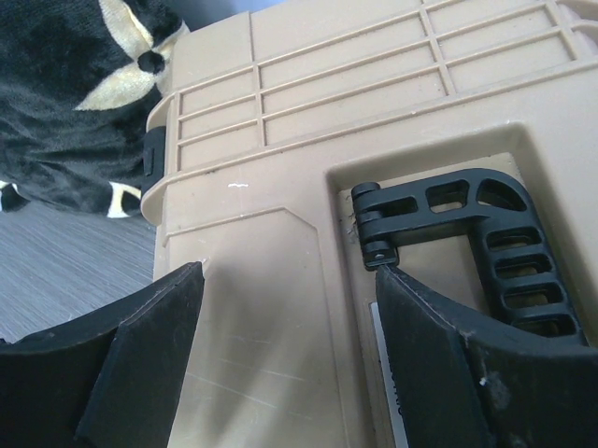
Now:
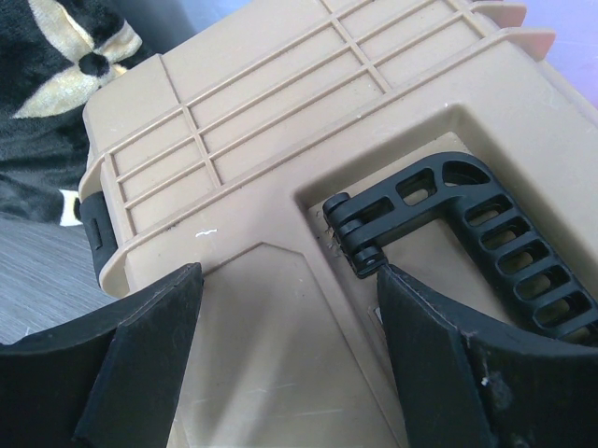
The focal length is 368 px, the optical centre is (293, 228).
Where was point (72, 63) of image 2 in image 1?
[132, 60]
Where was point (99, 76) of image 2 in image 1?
[155, 73]
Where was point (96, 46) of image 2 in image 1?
[155, 44]
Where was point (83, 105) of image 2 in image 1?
[139, 100]
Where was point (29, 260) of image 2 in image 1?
[75, 250]
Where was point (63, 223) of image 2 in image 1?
[110, 214]
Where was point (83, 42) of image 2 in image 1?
[143, 40]
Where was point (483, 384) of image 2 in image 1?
on the gripper
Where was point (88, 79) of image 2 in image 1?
[145, 76]
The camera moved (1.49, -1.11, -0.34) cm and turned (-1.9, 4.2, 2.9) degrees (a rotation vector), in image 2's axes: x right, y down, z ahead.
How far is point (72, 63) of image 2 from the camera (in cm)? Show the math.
In image 1: (132, 60)
Lens distortion: small
Without the rotation = (132, 60) rotated by (1.9, -4.2, -2.9) degrees = (87, 48)
Shift in x = 87 - 72 = 15 px
Pixels from centre = 87 - 293 = -206 px
Depth = (focal length * move right - pixels from centre * move ahead) / shift = (368 * 1.49 - (-206) * (-0.34)) / 15 = (548.32 - 70.04) / 15 = 478.28 / 15 = 31.9 cm
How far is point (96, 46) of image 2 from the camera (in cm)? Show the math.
In image 1: (155, 44)
Lens distortion: small
Without the rotation = (155, 44) rotated by (1.9, -4.2, -2.9) degrees = (110, 31)
Shift in y = 31 - 46 = -15 px
Pixels from centre = 31 - 228 = -197 px
Depth = (focal length * move down - pixels from centre * move ahead) / shift = (368 * (-1.11) - (-197) * (-0.34)) / (-15) = (-408.48 - 66.98) / (-15) = -475.46 / (-15) = 31.7 cm
